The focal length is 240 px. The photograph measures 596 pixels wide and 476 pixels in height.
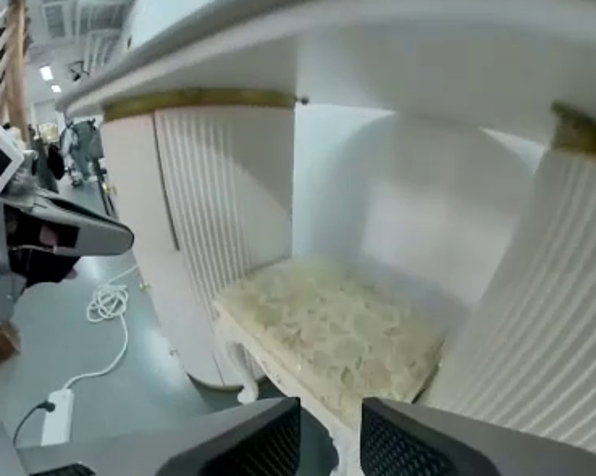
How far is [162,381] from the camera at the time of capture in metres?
0.69

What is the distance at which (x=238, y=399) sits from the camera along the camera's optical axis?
620 millimetres

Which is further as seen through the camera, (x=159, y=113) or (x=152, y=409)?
(x=152, y=409)

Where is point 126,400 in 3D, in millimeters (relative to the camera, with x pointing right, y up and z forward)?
(-576, -495, 611)

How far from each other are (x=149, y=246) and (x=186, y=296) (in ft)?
0.42

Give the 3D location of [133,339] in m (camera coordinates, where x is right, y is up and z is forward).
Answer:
(-0.662, -0.373, 0.833)

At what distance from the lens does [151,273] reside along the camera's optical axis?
0.49 m

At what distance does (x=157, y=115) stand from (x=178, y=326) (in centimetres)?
45.7

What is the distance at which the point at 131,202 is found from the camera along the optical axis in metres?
0.43

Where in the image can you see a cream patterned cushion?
(338, 325)

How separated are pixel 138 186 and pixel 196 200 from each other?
0.11m

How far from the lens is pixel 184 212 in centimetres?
43.4

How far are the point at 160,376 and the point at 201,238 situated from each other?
588mm

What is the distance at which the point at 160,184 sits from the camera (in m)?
0.40

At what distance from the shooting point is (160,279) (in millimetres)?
493

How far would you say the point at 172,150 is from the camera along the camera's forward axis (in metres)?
0.39
